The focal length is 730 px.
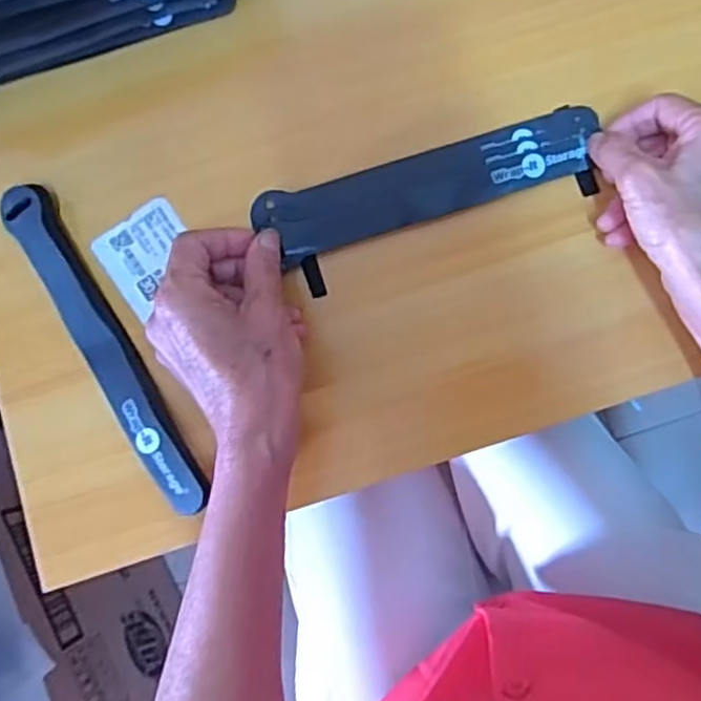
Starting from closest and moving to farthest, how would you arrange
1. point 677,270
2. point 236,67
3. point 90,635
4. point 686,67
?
point 677,270 < point 686,67 < point 236,67 < point 90,635

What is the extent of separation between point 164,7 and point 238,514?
0.921 feet

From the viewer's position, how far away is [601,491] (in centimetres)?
44.7

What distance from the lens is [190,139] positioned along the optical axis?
17.01 inches

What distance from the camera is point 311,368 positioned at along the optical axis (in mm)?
405

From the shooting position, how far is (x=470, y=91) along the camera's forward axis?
400 mm

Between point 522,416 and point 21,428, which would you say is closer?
point 522,416

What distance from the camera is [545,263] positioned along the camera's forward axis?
38.5cm

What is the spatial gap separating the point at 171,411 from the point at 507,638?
0.700ft

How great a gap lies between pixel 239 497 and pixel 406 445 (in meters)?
0.098

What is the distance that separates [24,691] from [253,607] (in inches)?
14.90

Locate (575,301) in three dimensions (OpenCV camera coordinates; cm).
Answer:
(12.4, -2.7, 37.9)

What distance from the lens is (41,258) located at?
42.0 centimetres

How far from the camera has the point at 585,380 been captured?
378mm

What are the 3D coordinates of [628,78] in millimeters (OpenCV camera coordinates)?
(161, -157, 388)

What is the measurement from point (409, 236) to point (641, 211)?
129 mm

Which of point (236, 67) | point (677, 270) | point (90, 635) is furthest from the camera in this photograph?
point (90, 635)

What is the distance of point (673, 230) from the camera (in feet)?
1.037

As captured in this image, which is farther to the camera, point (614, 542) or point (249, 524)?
point (614, 542)

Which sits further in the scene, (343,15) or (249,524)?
(343,15)

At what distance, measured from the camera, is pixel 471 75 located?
1.314ft

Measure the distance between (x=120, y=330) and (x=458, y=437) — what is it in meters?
0.192

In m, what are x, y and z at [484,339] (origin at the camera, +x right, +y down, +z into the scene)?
(0.075, -0.007, 0.390)
